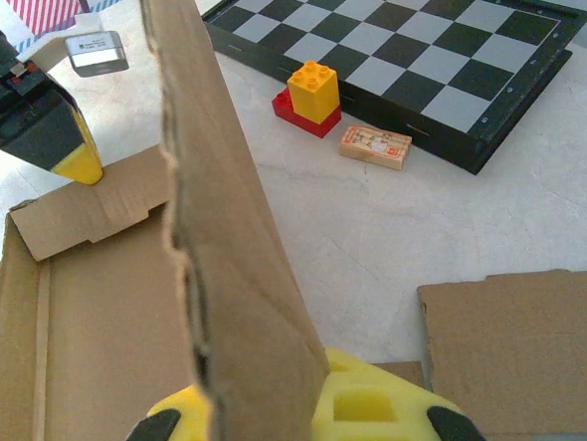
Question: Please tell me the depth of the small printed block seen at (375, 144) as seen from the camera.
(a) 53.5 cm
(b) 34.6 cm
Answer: b

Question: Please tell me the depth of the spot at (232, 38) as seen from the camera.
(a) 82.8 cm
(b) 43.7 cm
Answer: b

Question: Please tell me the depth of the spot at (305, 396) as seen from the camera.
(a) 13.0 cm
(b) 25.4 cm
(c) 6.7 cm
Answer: c

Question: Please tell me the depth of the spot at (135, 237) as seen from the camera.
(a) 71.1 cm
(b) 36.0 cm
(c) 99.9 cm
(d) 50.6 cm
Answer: b

